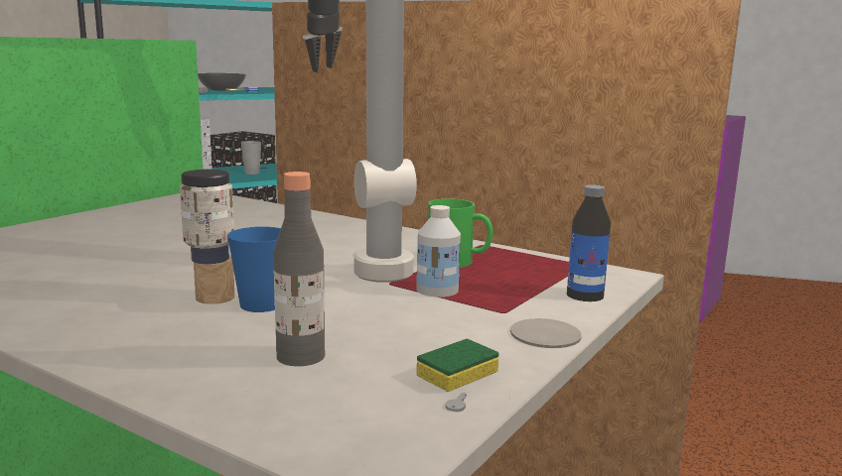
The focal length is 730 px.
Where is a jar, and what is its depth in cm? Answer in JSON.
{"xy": [207, 207], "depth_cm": 102.9}
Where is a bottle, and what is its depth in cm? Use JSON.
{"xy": [438, 255], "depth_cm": 110.8}
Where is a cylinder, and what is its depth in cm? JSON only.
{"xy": [214, 282], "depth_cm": 106.9}
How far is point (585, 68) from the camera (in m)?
1.576
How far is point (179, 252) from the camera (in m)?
1.330
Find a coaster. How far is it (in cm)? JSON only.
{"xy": [545, 333], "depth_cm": 98.6}
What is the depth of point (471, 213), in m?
1.266
